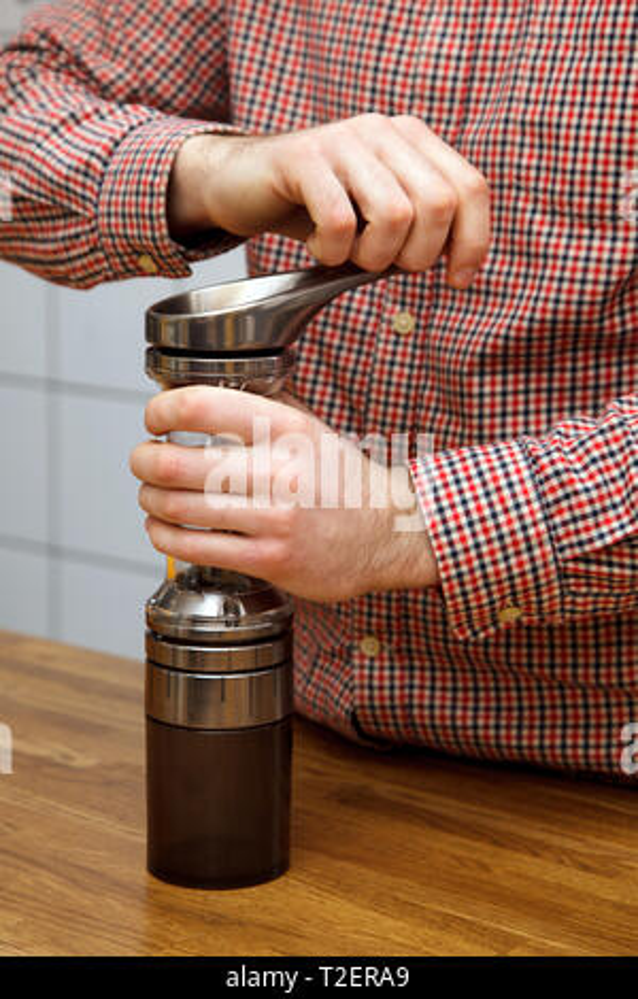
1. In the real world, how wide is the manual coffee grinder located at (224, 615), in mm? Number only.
56
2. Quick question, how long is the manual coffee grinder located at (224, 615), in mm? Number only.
236
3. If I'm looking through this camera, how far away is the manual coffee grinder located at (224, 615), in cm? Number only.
82.0
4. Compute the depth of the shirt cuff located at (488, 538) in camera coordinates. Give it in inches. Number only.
34.9
